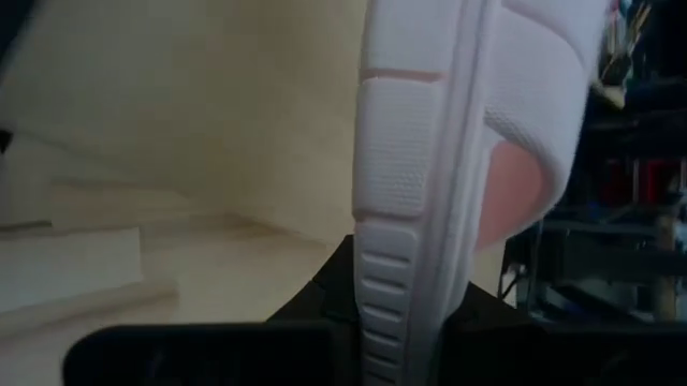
Query: Say how far the surface at column 417, row 82 is from the surface at column 574, row 269. In centimetres, please. Just the number.
Result: 59.9
Query: Is the camera more than 20cm away from the surface at column 287, row 248?
Result: Yes.
Query: How far is the surface at column 670, row 128 away from the surface at column 98, row 225? In centimetres, please. Just the number.
Result: 408.2
Query: is the surface at column 86, row 329 closer than 13cm to the camera
Result: No.
Query: The surface at column 98, row 225 and the surface at column 670, row 128: how much farther off is the second one? In centimetres, please. Just the number.
Result: 271.7
Query: What's the camera depth reading for the surface at column 143, row 209? In centimetres, please. Just the number.
Result: 27.3
Query: I'd like the distance from the camera to the surface at column 574, row 269. In centimetres, please. Just the number.
Result: 53.7
Query: Estimate how far the surface at column 86, row 329 lies from the surface at column 143, row 209 in the physical scene. In centimetres, please. Just the number.
Result: 9.4
